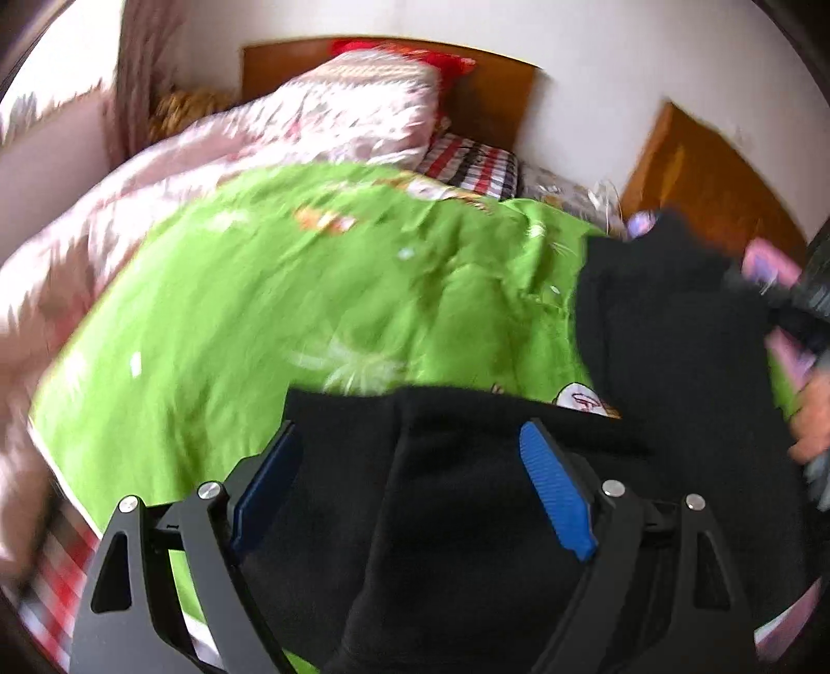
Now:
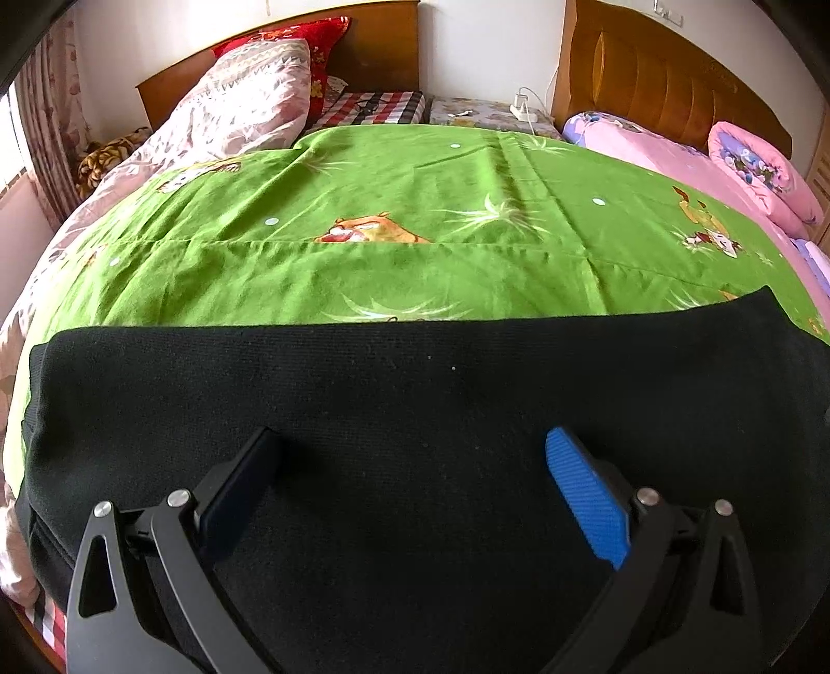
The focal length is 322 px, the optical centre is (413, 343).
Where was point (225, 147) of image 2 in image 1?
[354, 150]
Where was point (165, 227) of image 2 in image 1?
[450, 243]
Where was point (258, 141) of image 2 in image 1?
[391, 158]
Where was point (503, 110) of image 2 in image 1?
[582, 193]
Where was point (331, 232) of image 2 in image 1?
hidden
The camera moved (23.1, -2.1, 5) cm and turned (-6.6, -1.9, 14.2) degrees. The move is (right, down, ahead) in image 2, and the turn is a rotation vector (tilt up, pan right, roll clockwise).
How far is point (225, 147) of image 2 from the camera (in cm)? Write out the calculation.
Same point in image 1: (354, 150)
Lens distortion: too large to triangulate
Depth by eye ≈ 61.0 cm
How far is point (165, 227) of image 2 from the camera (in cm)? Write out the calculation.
Same point in image 1: (450, 243)
Lens distortion: too large to triangulate
Depth by eye ≈ 20.4 cm
